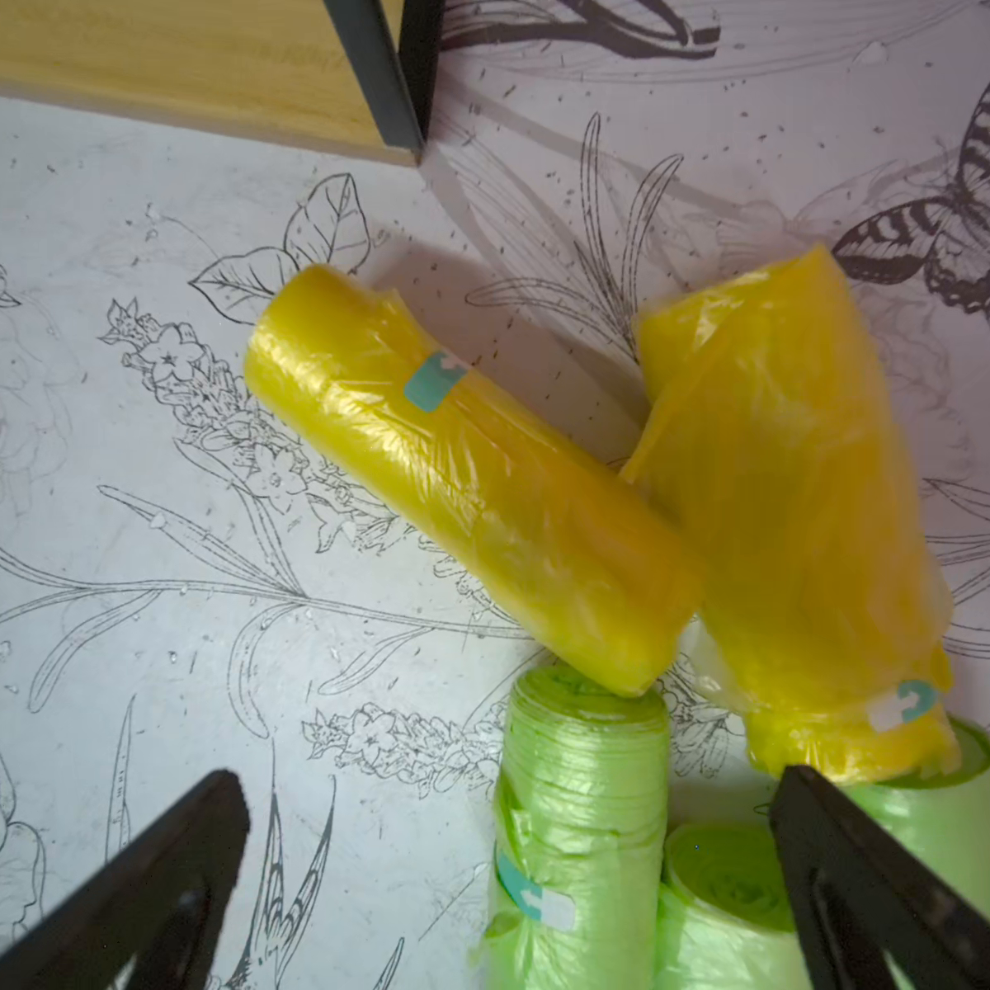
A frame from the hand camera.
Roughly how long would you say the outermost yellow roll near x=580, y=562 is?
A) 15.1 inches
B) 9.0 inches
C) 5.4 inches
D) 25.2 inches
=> C)
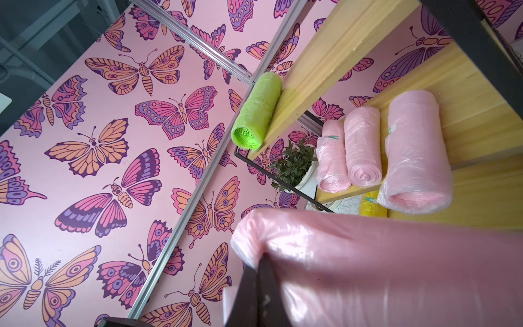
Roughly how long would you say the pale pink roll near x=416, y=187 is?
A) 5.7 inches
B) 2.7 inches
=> A)
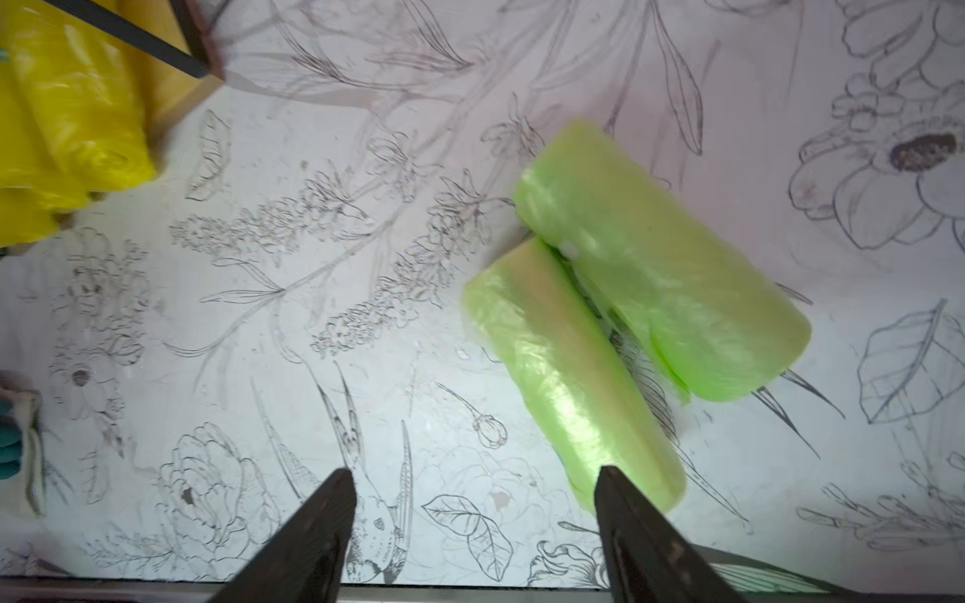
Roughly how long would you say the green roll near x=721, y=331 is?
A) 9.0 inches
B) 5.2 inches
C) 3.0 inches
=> B)
